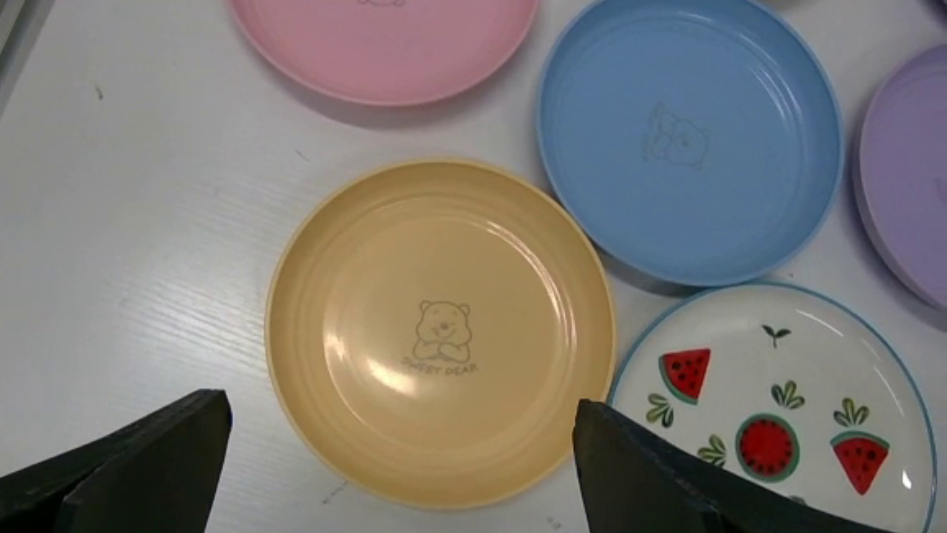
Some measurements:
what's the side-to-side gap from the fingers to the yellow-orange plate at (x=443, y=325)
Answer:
right 1.7 centimeters
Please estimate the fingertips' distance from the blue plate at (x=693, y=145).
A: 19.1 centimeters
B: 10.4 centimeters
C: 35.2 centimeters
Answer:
C
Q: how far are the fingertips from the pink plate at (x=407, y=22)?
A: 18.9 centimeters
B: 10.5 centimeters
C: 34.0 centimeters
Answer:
C
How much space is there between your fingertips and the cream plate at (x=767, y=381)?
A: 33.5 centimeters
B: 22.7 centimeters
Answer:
A
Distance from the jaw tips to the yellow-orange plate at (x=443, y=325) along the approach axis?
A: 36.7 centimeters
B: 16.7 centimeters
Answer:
B
